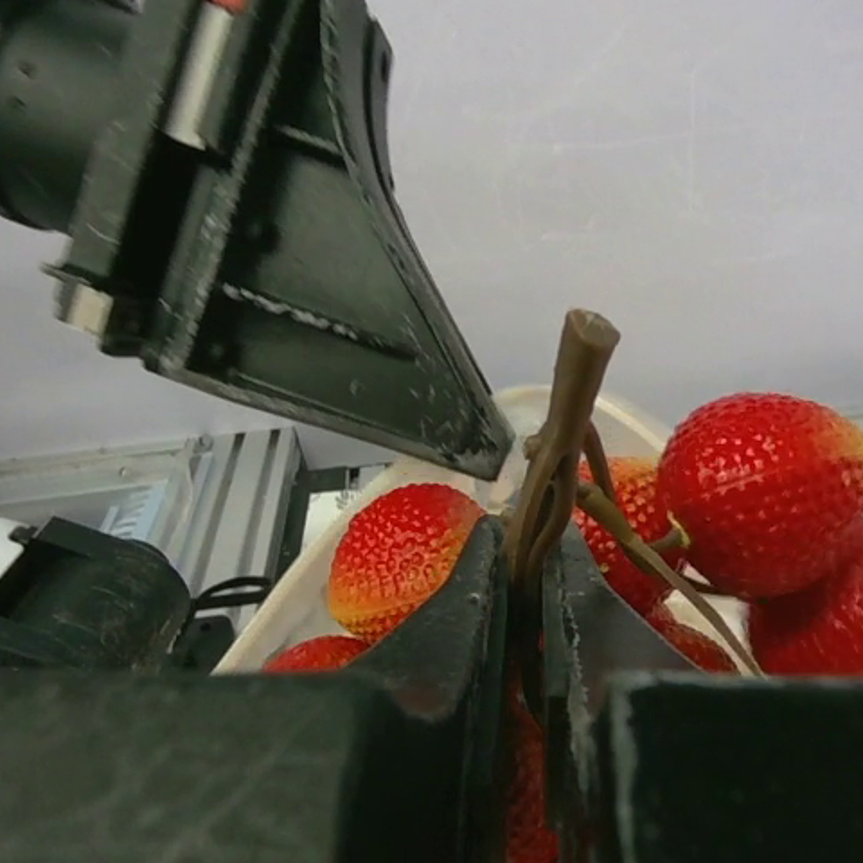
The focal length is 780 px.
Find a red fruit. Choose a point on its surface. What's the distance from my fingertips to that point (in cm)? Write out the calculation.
Where the fingertips would meet: pixel (526, 536), depth ≈ 14.9 cm
Red fruit: pixel (768, 462), depth ≈ 12.8 cm
Ahead = object depth - fingertip depth = 12.8 - 14.9 = -2.1 cm
Right of the fingertips ≈ 4.0 cm
Down from the fingertips ≈ -1.5 cm
Distance = √(ahead² + right² + down²) = √((-2.1)² + 4.0² + (-1.5)²) = 4.8 cm
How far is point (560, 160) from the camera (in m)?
0.549
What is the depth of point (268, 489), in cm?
59.4
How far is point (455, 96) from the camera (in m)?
0.515
